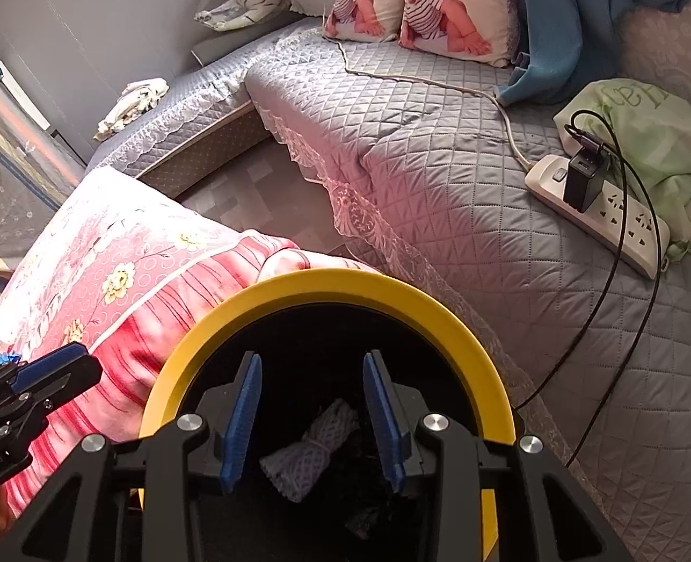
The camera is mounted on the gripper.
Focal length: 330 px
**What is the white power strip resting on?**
The grey quilted cover

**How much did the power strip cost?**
The photo can't tell me that

**Guess how far pixel [51, 260] is from the lens.**
approximately 42.1 centimetres

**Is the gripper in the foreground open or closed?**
Open

